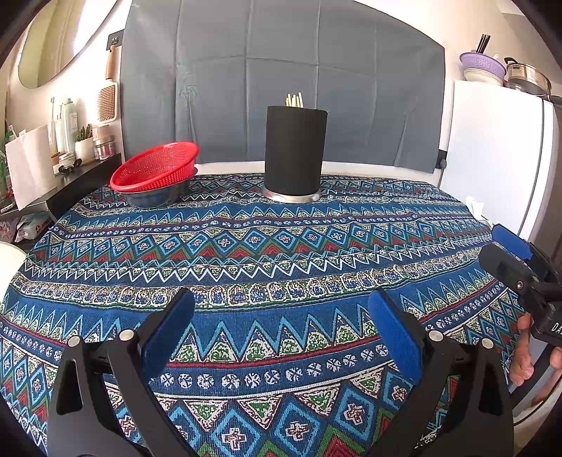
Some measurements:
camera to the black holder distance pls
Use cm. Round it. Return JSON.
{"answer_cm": 34}
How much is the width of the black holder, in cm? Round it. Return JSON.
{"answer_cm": 10}
